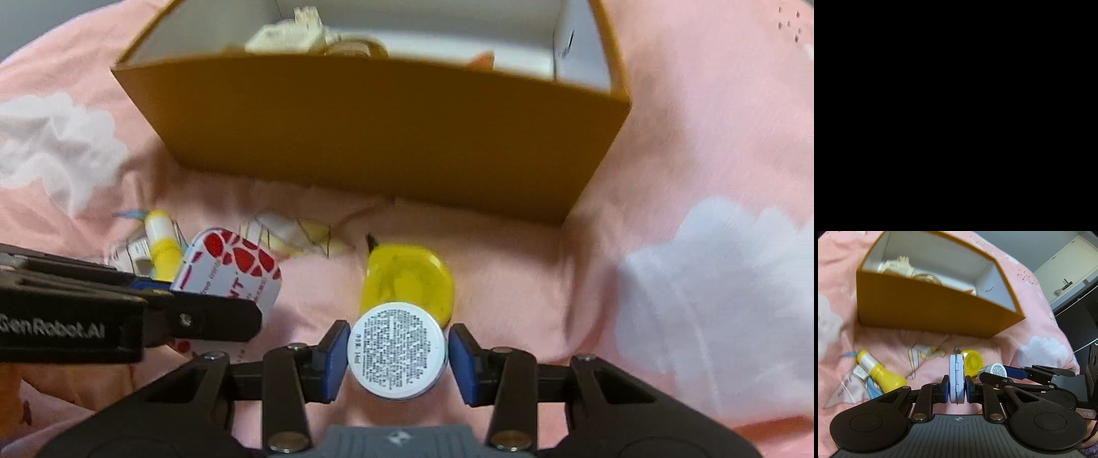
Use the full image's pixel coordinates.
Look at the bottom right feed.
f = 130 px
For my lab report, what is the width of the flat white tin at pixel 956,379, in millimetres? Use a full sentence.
The span of the flat white tin at pixel 956,379 from edge to edge is 16 mm.
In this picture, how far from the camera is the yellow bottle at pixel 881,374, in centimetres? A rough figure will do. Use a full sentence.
The estimated depth of the yellow bottle at pixel 881,374 from the camera is 15 cm.
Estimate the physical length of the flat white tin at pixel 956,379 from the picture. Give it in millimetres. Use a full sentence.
The estimated length of the flat white tin at pixel 956,379 is 54 mm.
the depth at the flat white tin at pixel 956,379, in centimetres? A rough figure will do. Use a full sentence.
In this image, the depth of the flat white tin at pixel 956,379 is roughly 13 cm.
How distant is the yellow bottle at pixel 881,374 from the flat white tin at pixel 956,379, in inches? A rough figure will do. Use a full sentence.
Taking depth into account, the flat white tin at pixel 956,379 and the yellow bottle at pixel 881,374 are 4 in apart.
